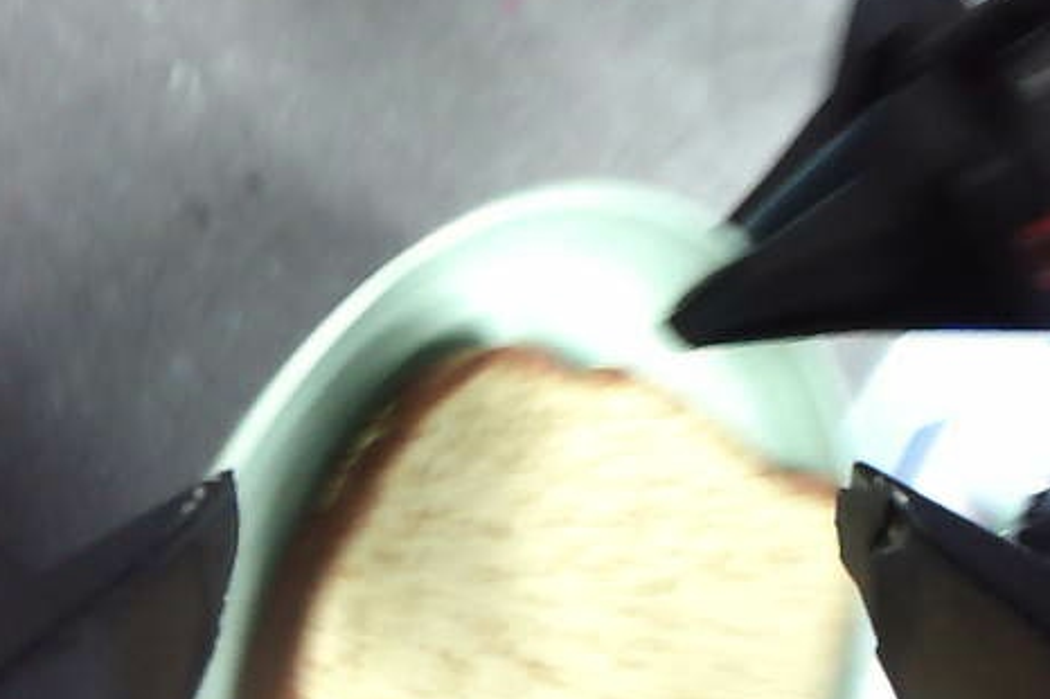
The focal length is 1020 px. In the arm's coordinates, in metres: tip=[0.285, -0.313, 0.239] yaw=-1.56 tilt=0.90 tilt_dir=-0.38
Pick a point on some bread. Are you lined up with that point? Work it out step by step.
Bread: pixel (559, 614)
Going straight down, the gripper lands at: (424, 566)
Error right in the picture ≈ 0.025 m
Error up in the picture ≈ -0.006 m
Picture right, in the arm's axes = (cos(yaw), sin(yaw)) = (cos(-1.56), sin(-1.56)) = (0.011, -1.000)
Picture up, in the arm's axes = (-sin(yaw), cos(yaw)) = (1.000, 0.011)
Move = error right × picture right + error up × picture up = 0.025 × (0.011, -1.000) + (-0.006) × (1.000, 0.011) = (-0.006, -0.025) m
Goal = tip + move = (0.285, -0.313) + (-0.006, -0.025) = (0.279, -0.338) m
Distance to move = √((-0.006)² + (-0.025)²) = 0.026 m
Lined up (within 0.02 m)? 0.026 ≥ 0.02, so no
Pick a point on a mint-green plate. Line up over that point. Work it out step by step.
Mint-green plate: pixel (575, 269)
Going straight down, the gripper lands at: (424, 566)
Error right in the picture ≈ 0.028 m
Error up in the picture ≈ 0.060 m
Picture right, in the arm's axes = (cos(yaw), sin(yaw)) = (cos(-1.56), sin(-1.56)) = (0.011, -1.000)
Picture up, in the arm's axes = (-sin(yaw), cos(yaw)) = (1.000, 0.011)
Move = error right × picture right + error up × picture up = 0.028 × (0.011, -1.000) + 0.060 × (1.000, 0.011) = (0.060, -0.027) m
Goal = tip + move = (0.285, -0.313) + (0.060, -0.027) = (0.345, -0.340) m
Distance to move = √(0.060² + (-0.027)²) = 0.066 m
Lined up before moving (within 0.02 m)? 0.066 ≥ 0.02, so no
